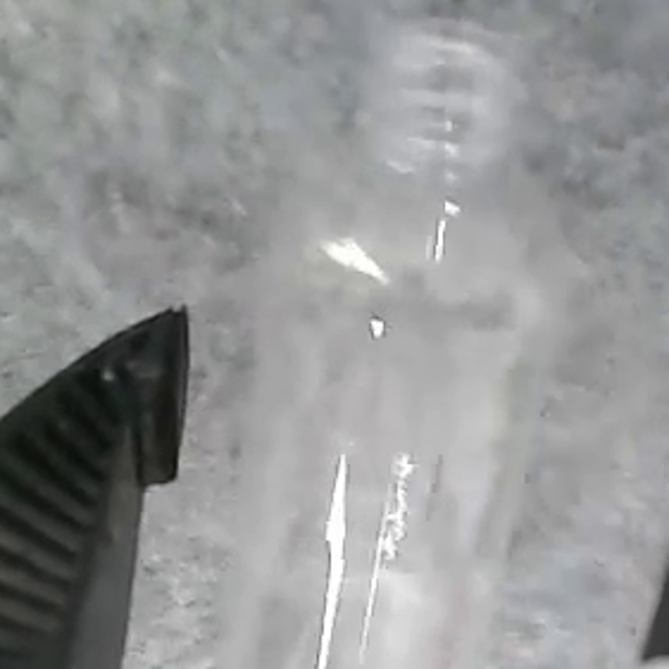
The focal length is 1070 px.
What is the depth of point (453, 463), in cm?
19.0
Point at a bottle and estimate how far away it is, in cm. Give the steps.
Pixel: (417, 284)
Edges: (255, 356), (531, 429)
Apparent size = √((531 - 255)² + (429 - 356)²) = 285 px
True size ≈ 5.0 cm
Depth = focal length · true size / apparent size = 1070 · 5.0 / 285 = 18.8 cm
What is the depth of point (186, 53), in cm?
16.0
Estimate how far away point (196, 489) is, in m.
0.19
